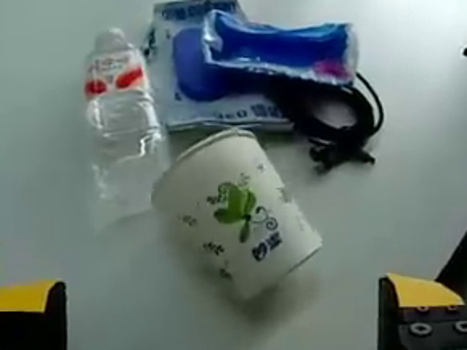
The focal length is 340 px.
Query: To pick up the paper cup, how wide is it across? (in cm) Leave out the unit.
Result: 8.0
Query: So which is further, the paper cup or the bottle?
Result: bottle
